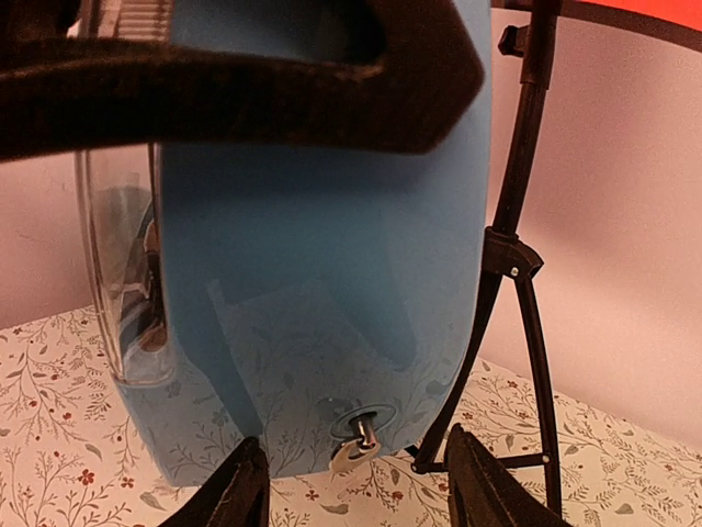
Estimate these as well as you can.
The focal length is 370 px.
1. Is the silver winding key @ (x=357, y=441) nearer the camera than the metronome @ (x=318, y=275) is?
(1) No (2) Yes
1
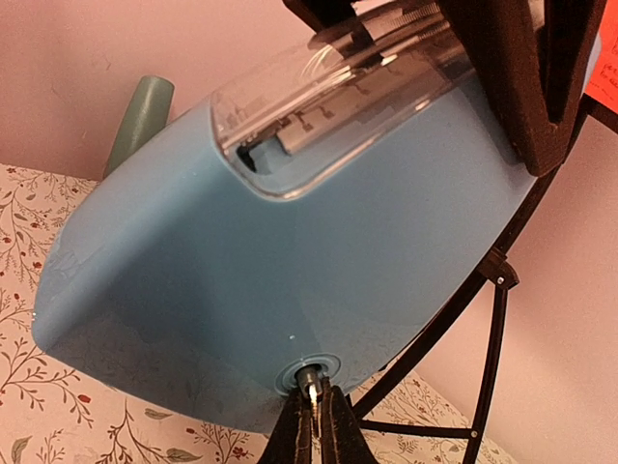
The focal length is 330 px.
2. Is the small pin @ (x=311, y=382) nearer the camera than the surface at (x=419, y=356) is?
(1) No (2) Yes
2
